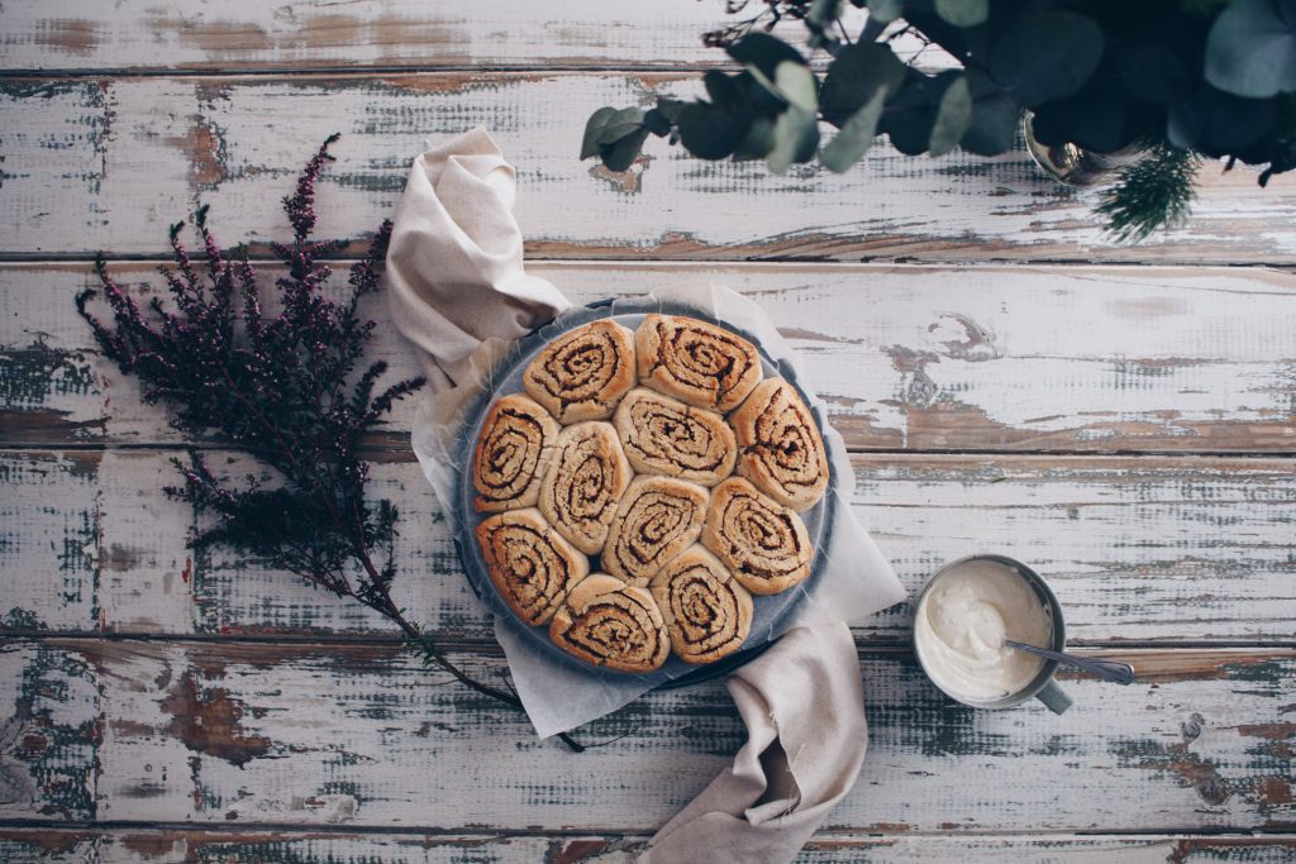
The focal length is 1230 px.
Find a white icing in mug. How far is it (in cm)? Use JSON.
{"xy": [982, 630], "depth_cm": 79.1}
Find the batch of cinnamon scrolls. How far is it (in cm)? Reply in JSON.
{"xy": [646, 491], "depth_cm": 76.0}
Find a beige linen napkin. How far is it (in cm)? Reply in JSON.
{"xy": [461, 257], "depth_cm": 78.5}
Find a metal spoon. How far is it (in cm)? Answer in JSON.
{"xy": [1082, 662], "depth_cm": 76.0}
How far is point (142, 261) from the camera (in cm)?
85.2
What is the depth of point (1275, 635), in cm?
84.1
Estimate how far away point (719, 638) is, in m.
0.75
